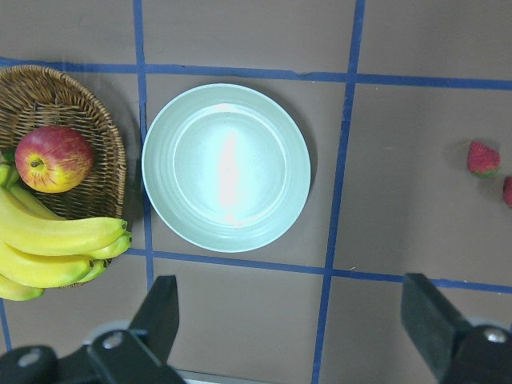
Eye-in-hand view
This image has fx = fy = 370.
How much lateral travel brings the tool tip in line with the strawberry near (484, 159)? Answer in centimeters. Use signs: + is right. +21.6
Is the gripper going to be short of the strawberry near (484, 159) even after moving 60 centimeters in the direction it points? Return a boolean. false
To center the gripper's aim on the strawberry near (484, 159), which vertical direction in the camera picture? up
